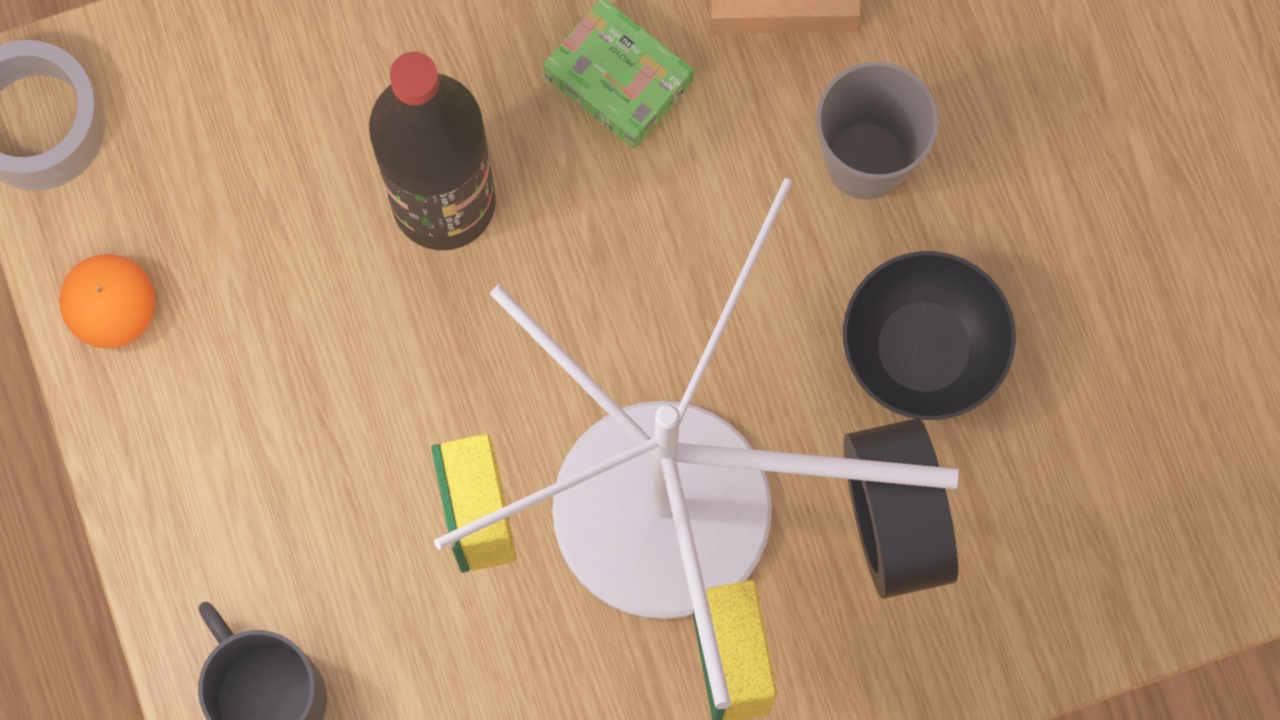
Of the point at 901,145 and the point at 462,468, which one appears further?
the point at 901,145

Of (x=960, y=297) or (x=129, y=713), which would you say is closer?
(x=960, y=297)

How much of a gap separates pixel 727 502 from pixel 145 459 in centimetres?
41.5

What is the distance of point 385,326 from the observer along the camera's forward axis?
7.024 feet

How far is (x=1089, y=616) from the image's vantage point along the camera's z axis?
6.885 feet

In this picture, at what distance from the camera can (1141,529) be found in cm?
211.2

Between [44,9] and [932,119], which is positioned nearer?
[932,119]

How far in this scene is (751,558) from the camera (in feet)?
6.87

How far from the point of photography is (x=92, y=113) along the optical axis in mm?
2124

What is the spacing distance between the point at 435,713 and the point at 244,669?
0.451 feet

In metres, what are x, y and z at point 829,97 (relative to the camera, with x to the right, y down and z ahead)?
(0.133, -0.184, 2.084)

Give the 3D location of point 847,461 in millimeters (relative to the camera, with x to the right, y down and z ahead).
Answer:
(130, 64, 1863)

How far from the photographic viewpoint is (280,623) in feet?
6.88

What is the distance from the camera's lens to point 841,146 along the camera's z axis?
2166mm

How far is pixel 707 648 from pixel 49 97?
707 millimetres

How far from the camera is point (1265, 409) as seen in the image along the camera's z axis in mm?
2130

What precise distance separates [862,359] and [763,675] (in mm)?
350
